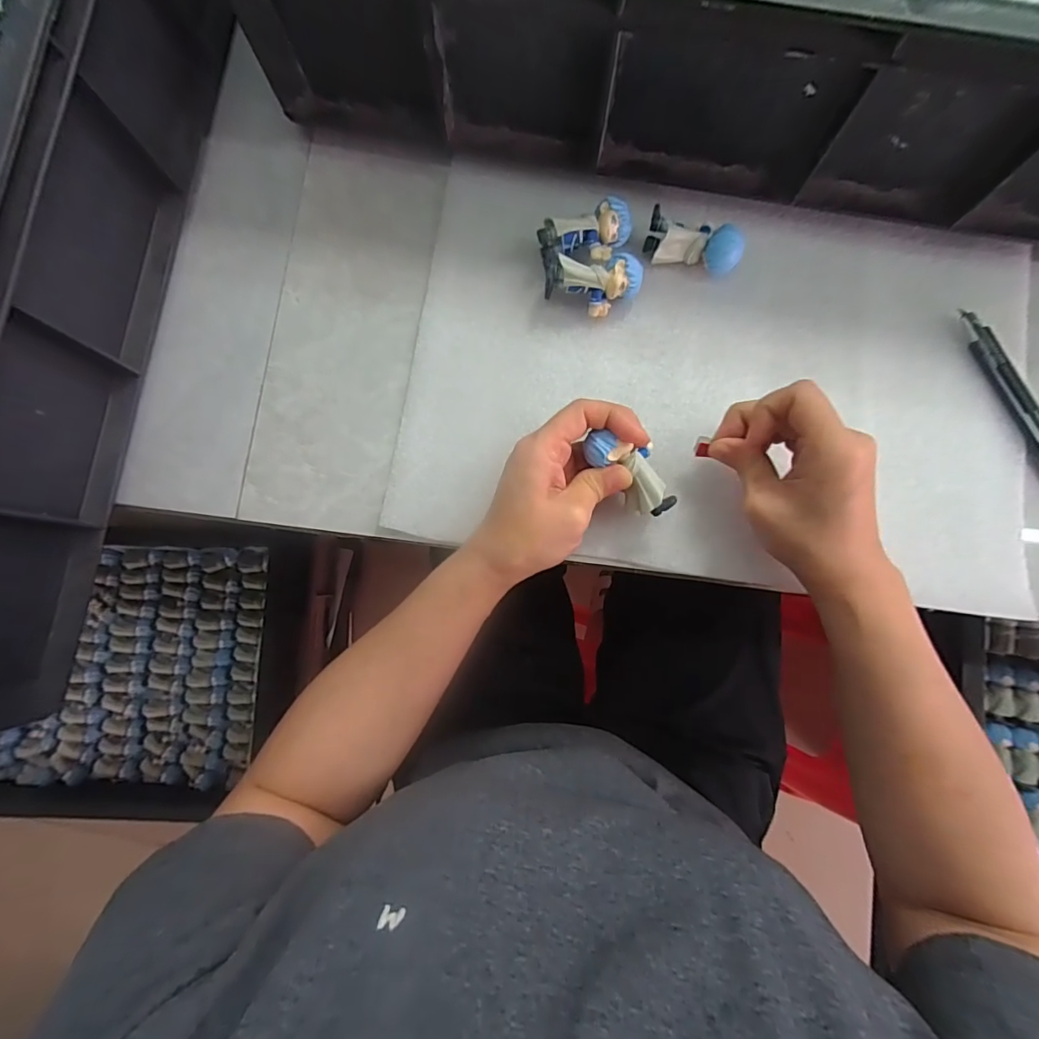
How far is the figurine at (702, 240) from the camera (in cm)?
33.6
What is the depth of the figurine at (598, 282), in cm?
32.9
